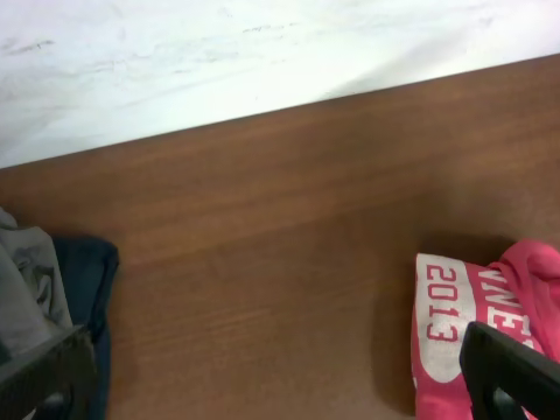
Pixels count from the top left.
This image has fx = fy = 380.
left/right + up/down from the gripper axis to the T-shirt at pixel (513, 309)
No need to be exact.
The sideways and vertical offset from the gripper's axis to the T-shirt at pixel (513, 309) is 0.22 metres right and 0.17 metres down.

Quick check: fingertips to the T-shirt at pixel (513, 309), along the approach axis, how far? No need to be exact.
The fingertips would draw even with the T-shirt at pixel (513, 309) after a forward move of 0.21 metres.

